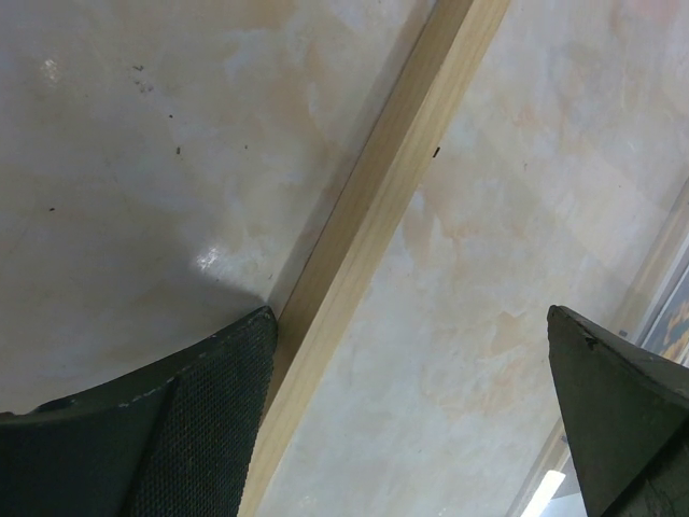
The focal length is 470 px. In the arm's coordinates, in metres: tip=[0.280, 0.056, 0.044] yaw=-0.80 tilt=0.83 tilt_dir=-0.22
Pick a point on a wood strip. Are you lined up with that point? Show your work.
Wood strip: pixel (462, 26)
Where the gripper would land if lowered vertically: (366, 291)
Offset right in the picture ~ 0.038 m
Offset up in the picture ~ 0.084 m
Picture right, in the arm's axes = (cos(yaw), sin(yaw)) = (cos(-0.80), sin(-0.80)) = (0.697, -0.717)
Picture up, in the arm's axes = (-sin(yaw), cos(yaw)) = (0.717, 0.697)
Move = offset right * picture right + offset up * picture up = 0.038 * (0.697, -0.717) + 0.084 * (0.717, 0.697) = (0.087, 0.031) m
Target = tip + move = (0.280, 0.056) + (0.087, 0.031) = (0.367, 0.087) m
Distance to move = sqrt(0.087**2 + 0.031**2) = 0.092 m
Lined up (within 0.02 m)? 0.092 >= 0.02, so no
